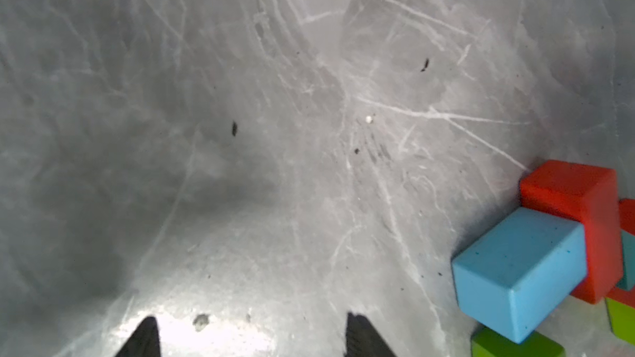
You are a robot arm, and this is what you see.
Measured end to end, the light blue block seen at (x=521, y=266) is approximately 6.3 centimeters.
The distance from the camera to the light blue block seen at (x=521, y=266) is 15.6 centimeters.
